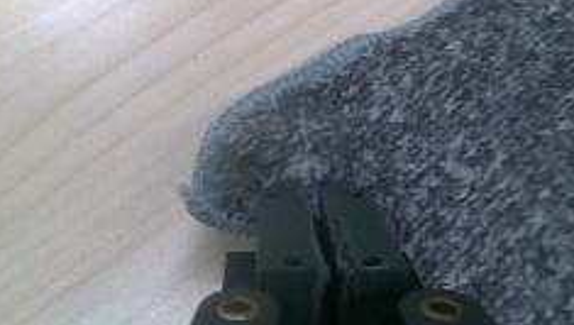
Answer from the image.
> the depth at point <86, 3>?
~161 millimeters
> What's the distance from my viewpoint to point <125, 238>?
~126 millimeters
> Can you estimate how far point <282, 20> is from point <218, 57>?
~25 millimeters
